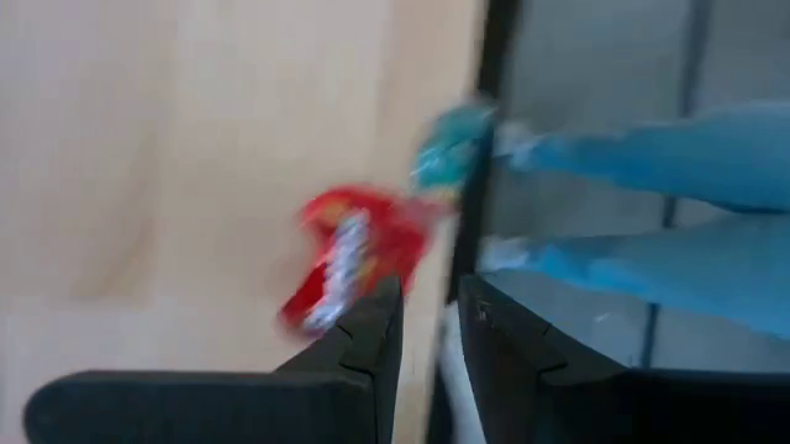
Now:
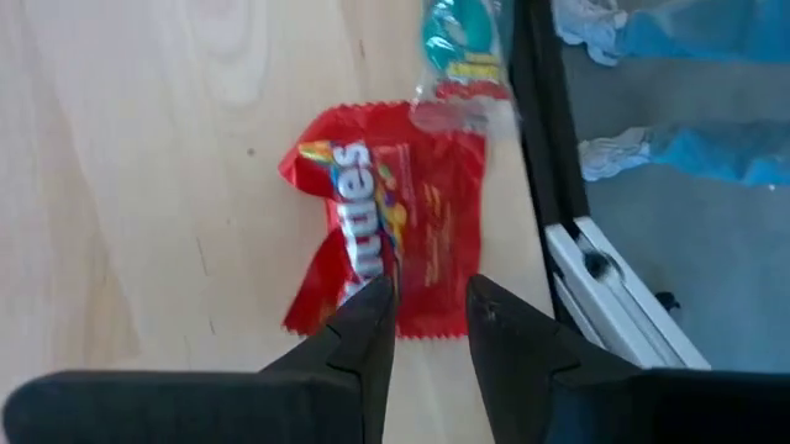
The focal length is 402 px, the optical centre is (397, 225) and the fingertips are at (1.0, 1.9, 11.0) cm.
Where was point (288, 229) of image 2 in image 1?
[288, 258]
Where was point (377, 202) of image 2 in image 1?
[356, 260]
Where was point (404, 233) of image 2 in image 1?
[364, 284]
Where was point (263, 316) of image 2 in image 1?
[257, 306]
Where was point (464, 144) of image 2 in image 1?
[417, 237]
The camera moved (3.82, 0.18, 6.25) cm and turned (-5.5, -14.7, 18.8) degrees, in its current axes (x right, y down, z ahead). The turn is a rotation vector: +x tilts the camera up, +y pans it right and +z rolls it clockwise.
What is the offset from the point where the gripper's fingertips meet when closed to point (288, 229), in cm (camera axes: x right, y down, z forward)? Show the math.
Same point in image 1: (288, 258)
Lens distortion: small
Corrected for the turn = (288, 258) rotated by (5.5, 14.7, -18.8) degrees = (402, 235)
Shift in x = 402 - 288 = 114 px
Pixels from centre = 402 - 397 = 5 px
Depth = (focal length · move right - pixels from centre · move ahead) / shift = (402 · 3.82 - 5 · 6.25) / 114 = (1535.64 - 31.25) / 114 = 1504.39 / 114 = 13.2 cm
Right of the camera = (x - centre x) · depth / focal length = (288 - 397) · 13.2 / 402 = -3.6 cm
Down from the camera = (y - centre y) · depth / focal length = (229 - 225) · 13.2 / 402 = 0.1 cm
From the fingertips = (right, down, depth) - fingertips = (-3.6, 0.1, 13.2) - (1.0, 1.9, 11.0) = (-4.6, -1.8, 2.2) cm
Between the fingers? no
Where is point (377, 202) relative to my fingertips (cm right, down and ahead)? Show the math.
Same point in image 1: (356, 260)
Lens distortion: small
Corrected for the turn = (356, 260) rotated by (5.5, 14.7, -18.8) degrees = (465, 216)
Shift in x = 465 - 377 = 88 px
Pixels from centre = 465 - 397 = 68 px
Depth = (focal length · move right - pixels from centre · move ahead) / shift = (402 · 3.82 - 68 · 6.25) / 88 = (1535.64 - 425) / 88 = 1110.64 / 88 = 12.6 cm
Right of the camera = (x - centre x) · depth / focal length = (377 - 397) · 12.6 / 402 = -0.6 cm
Down from the camera = (y - centre y) · depth / focal length = (202 - 225) · 12.6 / 402 = -0.7 cm
From the fingertips = (right, down, depth) - fingertips = (-0.6, -0.7, 12.6) - (1.0, 1.9, 11.0) = (-1.6, -2.6, 1.6) cm
Between the fingers? no
